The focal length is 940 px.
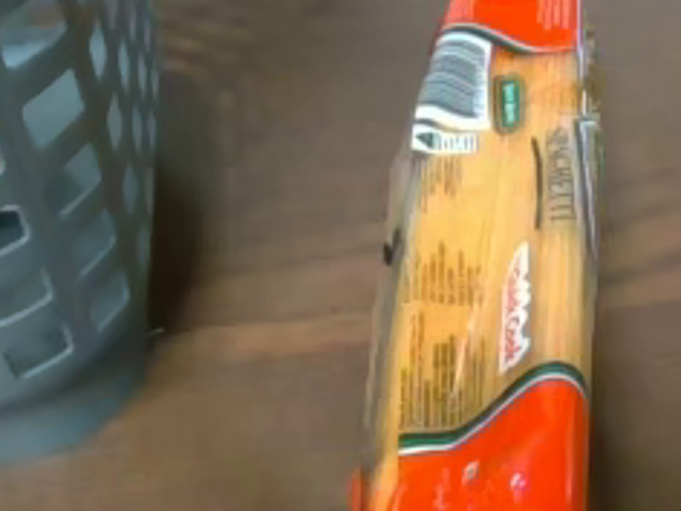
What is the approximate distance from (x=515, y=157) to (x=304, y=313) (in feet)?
0.301

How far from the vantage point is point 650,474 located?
0.873ft

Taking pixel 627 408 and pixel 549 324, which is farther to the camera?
pixel 627 408

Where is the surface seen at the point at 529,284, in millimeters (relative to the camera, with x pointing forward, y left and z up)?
(251, -50, -7)

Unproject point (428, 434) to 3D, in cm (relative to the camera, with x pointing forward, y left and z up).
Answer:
(23.2, -2.2, -4.4)

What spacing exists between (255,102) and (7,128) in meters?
0.241

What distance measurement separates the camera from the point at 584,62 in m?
0.355

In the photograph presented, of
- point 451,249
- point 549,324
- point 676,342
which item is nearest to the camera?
point 549,324

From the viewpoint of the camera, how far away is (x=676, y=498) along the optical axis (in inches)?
10.22

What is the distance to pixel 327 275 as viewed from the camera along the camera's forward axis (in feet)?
1.140

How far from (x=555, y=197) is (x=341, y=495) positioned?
4.25 inches

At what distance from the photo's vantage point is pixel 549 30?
36.1cm

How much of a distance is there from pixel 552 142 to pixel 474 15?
76 mm

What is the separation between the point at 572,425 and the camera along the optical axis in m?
0.205

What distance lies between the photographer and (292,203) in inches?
15.13

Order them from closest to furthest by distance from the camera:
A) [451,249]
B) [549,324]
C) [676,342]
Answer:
[549,324] < [451,249] < [676,342]

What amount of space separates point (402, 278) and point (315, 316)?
0.064 m

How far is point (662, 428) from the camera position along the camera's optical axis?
0.277 m

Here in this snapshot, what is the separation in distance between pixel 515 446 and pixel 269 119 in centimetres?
26.0

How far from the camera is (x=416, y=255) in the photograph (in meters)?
0.282

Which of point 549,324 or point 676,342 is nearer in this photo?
point 549,324

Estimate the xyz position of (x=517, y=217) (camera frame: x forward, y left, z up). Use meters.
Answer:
(0.279, -0.053, 0.011)
